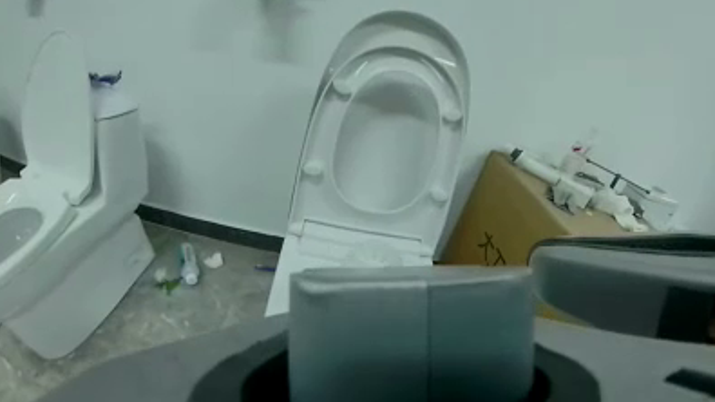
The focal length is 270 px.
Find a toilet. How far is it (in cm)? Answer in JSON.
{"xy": [382, 134], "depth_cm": 66.2}
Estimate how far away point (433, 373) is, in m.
0.06
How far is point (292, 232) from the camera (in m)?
0.64
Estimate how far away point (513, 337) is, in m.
0.07
